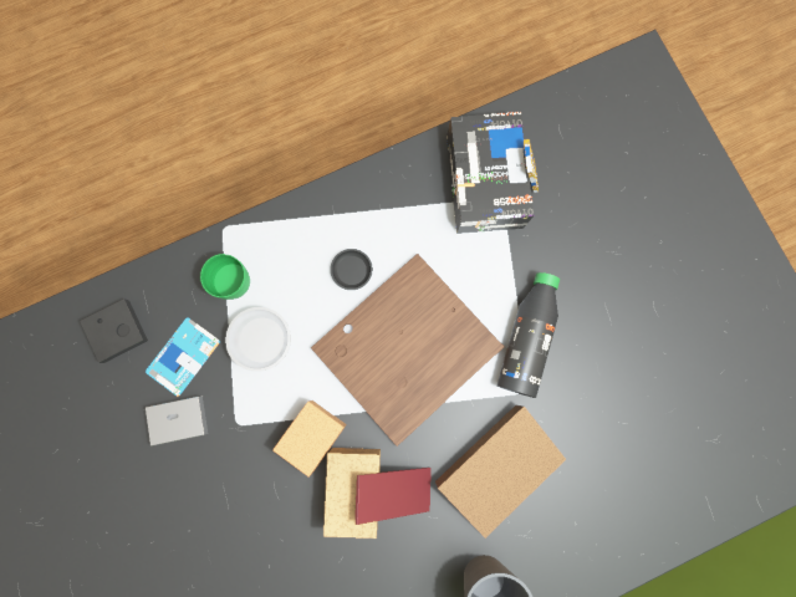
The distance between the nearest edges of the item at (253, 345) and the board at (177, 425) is 6.3 centimetres.
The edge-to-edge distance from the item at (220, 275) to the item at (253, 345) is 2.0 centimetres.
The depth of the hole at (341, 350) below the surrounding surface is 0.6 centimetres.
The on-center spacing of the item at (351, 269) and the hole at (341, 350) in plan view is 10.5 centimetres.
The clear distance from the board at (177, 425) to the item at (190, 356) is 0.7 centimetres.
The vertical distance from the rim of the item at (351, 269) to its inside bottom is 0.7 centimetres.
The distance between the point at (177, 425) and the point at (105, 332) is 15.0 centimetres.
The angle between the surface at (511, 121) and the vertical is 90°.
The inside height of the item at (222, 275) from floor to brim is 4.0 centimetres.
